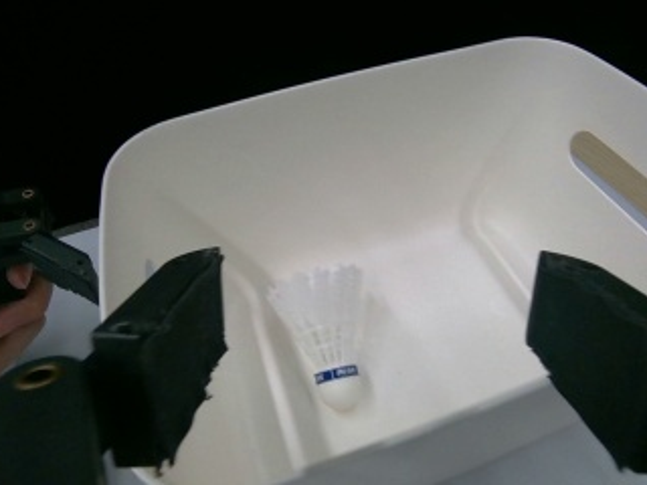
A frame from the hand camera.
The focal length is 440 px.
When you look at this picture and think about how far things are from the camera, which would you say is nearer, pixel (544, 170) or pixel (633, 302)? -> Pixel (633, 302), it seems.
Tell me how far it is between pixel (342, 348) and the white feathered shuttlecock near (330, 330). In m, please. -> approx 0.015 m
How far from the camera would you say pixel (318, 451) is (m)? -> I'd say 0.250 m.
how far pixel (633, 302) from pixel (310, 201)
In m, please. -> Best guess: 0.230 m.
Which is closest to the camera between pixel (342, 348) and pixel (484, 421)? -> It looks like pixel (484, 421) is nearer.
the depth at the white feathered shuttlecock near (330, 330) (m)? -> That's 0.289 m.
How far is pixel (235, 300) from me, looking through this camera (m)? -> I'd estimate 0.308 m.
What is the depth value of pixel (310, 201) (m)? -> Looks like 0.292 m.
